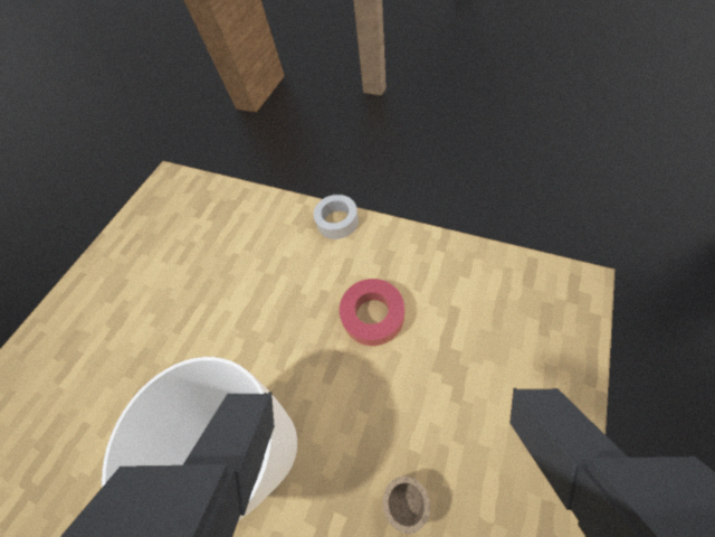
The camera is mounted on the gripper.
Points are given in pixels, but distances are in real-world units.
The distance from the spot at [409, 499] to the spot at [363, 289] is 17.2 cm.
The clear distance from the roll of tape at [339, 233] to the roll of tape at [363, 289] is 6.8 cm.
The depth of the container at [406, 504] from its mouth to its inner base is 2.0 cm.
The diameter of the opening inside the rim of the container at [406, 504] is 2.5 cm.
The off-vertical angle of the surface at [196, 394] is 8°.
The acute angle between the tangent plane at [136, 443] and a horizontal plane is 84°.
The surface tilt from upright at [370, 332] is 90°.
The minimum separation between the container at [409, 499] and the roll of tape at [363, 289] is 10.5 cm.
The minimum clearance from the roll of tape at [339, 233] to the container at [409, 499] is 23.3 cm.
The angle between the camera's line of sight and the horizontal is 60°.
